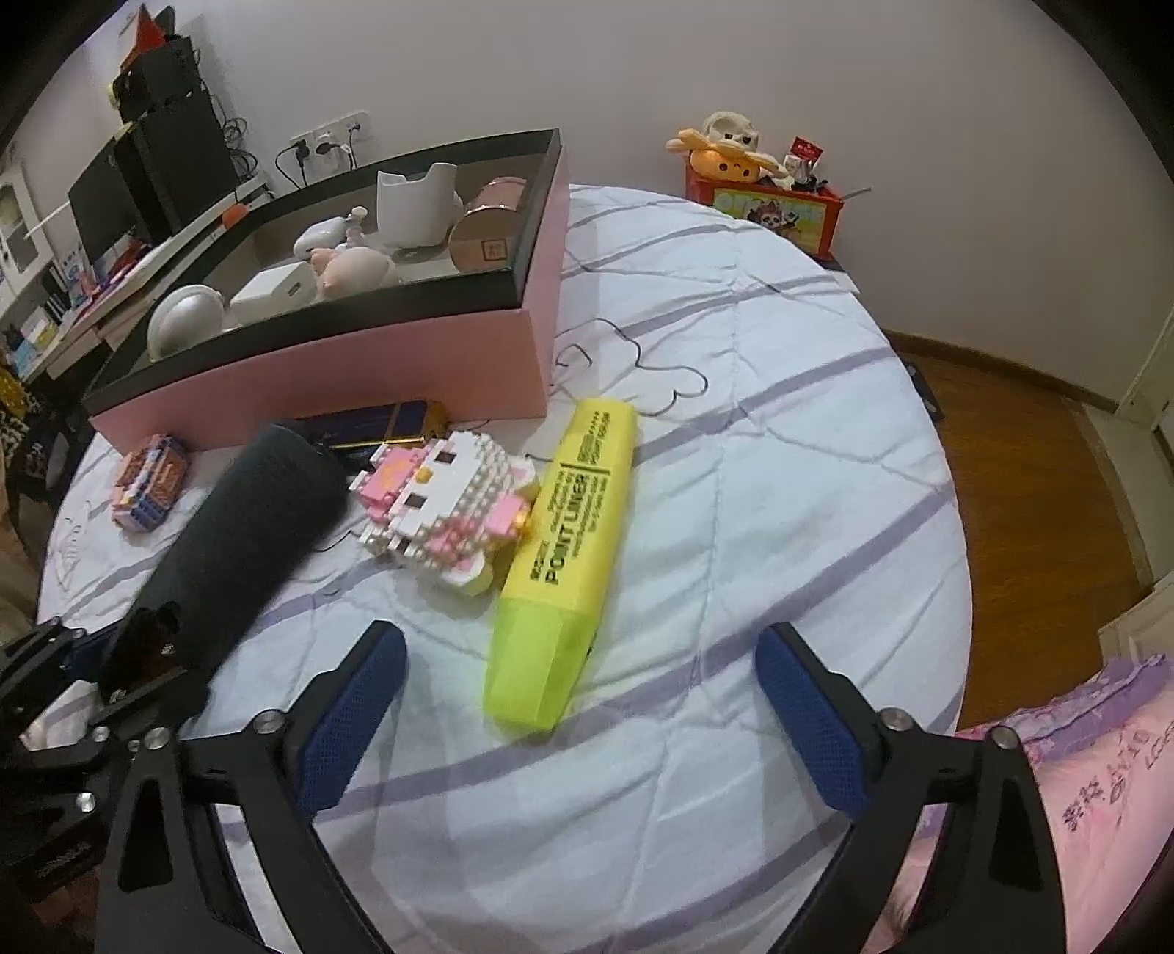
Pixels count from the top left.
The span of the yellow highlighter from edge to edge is 25 millimeters.
